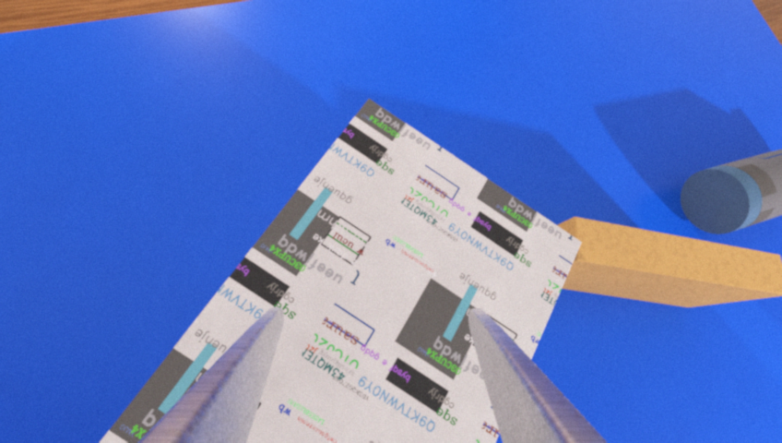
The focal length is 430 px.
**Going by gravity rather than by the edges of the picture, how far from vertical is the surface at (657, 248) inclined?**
90 deg

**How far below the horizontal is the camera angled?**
68 deg

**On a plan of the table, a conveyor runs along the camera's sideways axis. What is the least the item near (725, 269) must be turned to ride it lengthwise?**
6 deg

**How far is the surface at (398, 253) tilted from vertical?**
90 deg

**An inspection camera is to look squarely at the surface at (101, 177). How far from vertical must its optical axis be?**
0 deg

